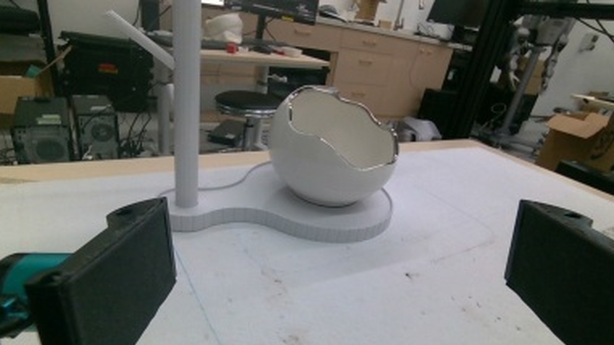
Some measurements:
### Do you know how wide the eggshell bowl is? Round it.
12 cm.

